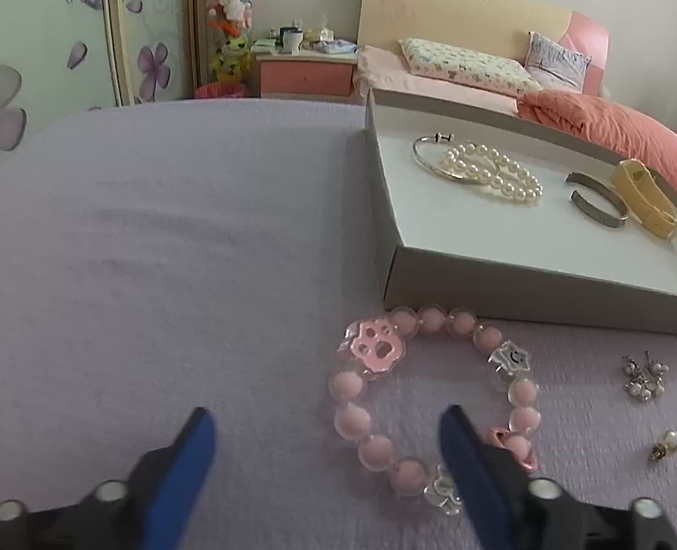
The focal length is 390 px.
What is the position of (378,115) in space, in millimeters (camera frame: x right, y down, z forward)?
(33, -131, 296)

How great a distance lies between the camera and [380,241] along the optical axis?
0.605ft

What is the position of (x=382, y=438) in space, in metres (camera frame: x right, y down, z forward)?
(0.014, 0.052, 0.115)

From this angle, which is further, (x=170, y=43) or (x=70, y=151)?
(x=170, y=43)

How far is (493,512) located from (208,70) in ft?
7.286

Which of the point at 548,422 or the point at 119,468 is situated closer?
the point at 119,468

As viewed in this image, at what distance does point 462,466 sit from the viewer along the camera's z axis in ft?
0.290

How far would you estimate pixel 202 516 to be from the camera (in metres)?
0.098

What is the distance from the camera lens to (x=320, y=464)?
0.116 meters

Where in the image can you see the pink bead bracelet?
(432, 407)

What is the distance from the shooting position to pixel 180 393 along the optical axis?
12.9 cm

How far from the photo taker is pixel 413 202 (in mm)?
228

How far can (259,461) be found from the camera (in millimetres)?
114

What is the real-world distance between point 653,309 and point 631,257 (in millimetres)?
89

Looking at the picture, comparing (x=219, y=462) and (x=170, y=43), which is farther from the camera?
(x=170, y=43)

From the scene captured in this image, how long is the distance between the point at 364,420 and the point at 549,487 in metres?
0.065

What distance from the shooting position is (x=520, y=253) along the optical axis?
20.7 cm

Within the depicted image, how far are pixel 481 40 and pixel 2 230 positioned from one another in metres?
2.236
